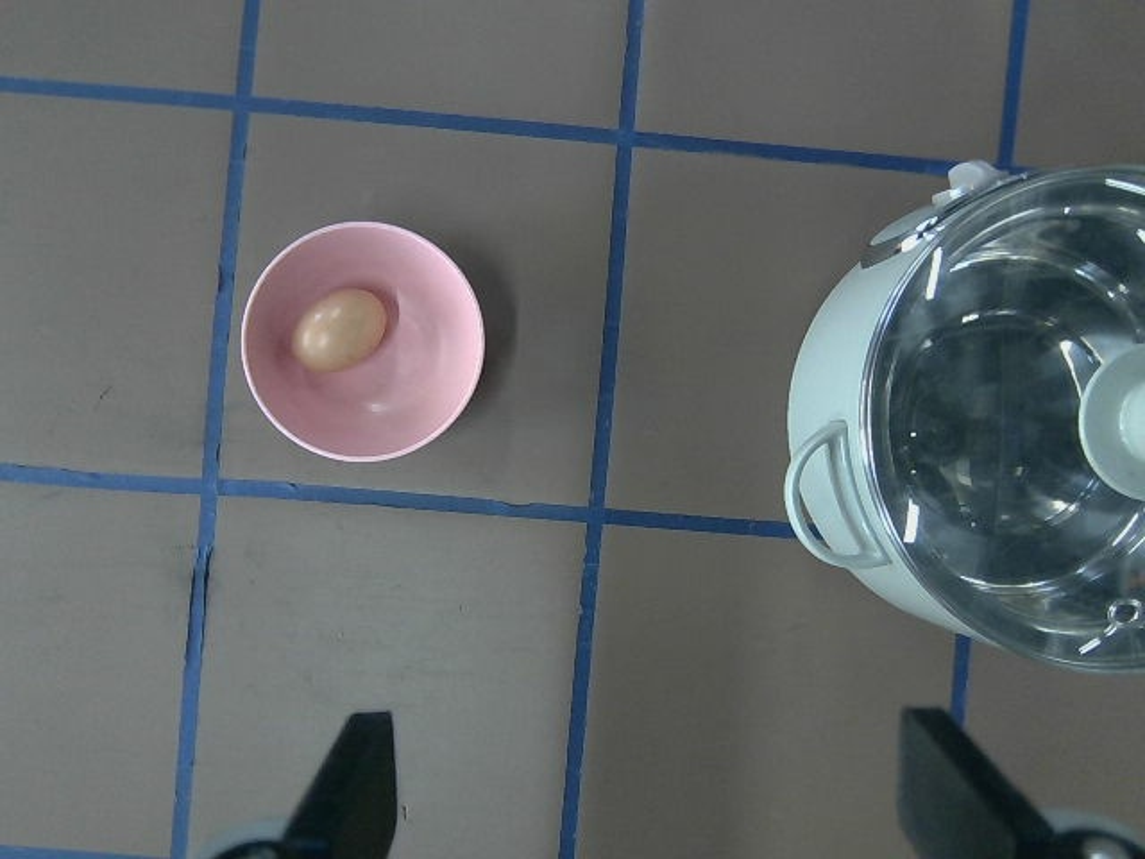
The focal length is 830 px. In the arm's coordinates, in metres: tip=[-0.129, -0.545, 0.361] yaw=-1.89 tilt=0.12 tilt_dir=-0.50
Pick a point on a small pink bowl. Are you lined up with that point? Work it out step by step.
Small pink bowl: pixel (376, 410)
Where the gripper would land: (585, 532)
Offset right in the image ≈ -0.128 m
Offset up in the image ≈ 0.077 m
Image right, in the arm's axes = (cos(yaw), sin(yaw)) = (cos(-1.89), sin(-1.89)) = (-0.314, -0.949)
Image up, in the arm's axes = (-sin(yaw), cos(yaw)) = (0.949, -0.314)
Move = offset right × image right + offset up × image up = -0.128 × (-0.314, -0.949) + 0.077 × (0.949, -0.314) = (0.113, 0.097) m
Target = tip + move = (-0.129, -0.545) + (0.113, 0.097) = (-0.016, -0.448) m
Length of the move = √(0.113² + 0.097²) = 0.149 m
Lined up (within 0.02 m)? 0.149 ≥ 0.02, so no
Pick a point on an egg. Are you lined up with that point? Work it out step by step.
Egg: pixel (340, 330)
Where the gripper would land: (585, 532)
Offset right in the image ≈ -0.145 m
Offset up in the image ≈ 0.124 m
Image right, in the arm's axes = (cos(yaw), sin(yaw)) = (cos(-1.89), sin(-1.89)) = (-0.314, -0.949)
Image up, in the arm's axes = (-sin(yaw), cos(yaw)) = (0.949, -0.314)
Move = offset right × image right + offset up × image up = -0.145 × (-0.314, -0.949) + 0.124 × (0.949, -0.314) = (0.163, 0.099) m
Target = tip + move = (-0.129, -0.545) + (0.163, 0.099) = (0.034, -0.446) m
Length of the move = √(0.163² + 0.099²) = 0.191 m
Lined up (within 0.02 m)? 0.191 ≥ 0.02, so no
